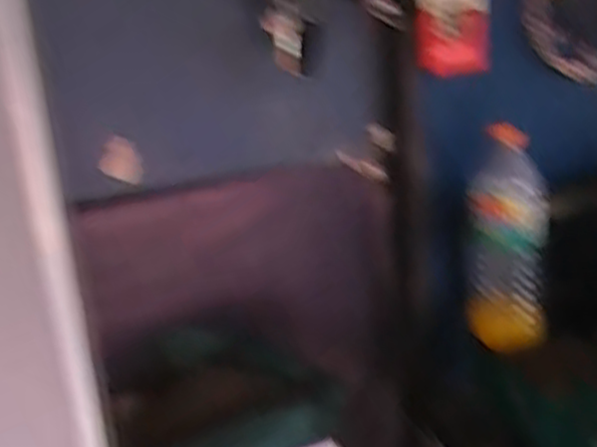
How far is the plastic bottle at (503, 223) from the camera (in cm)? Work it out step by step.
Endpoints: (507, 122), (507, 353)
Physical size ≈ 26.8 cm
Apparent size = 353 − 122 = 231 px
Focal length ≈ 800 px
Depth = focal length × physical size / apparent size = 800 × 26.8 / 231 = 92.8 cm
